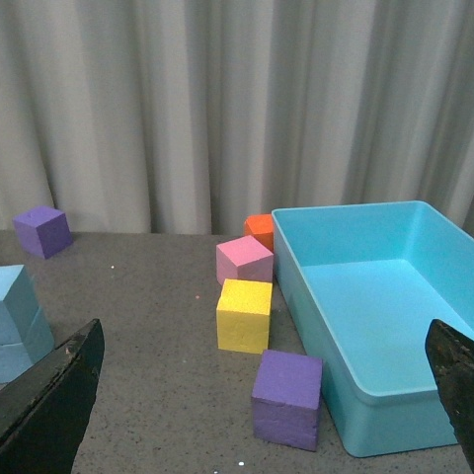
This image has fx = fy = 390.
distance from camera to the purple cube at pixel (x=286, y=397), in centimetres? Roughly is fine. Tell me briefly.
From the viewpoint of this photo, the purple cube at pixel (x=286, y=397) is 34 cm away.
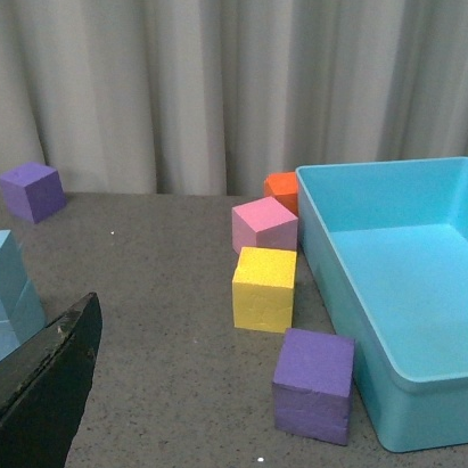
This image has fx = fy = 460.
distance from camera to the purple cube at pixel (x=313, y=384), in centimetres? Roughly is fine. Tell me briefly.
From the viewpoint of this photo, the purple cube at pixel (x=313, y=384) is 34 cm away.
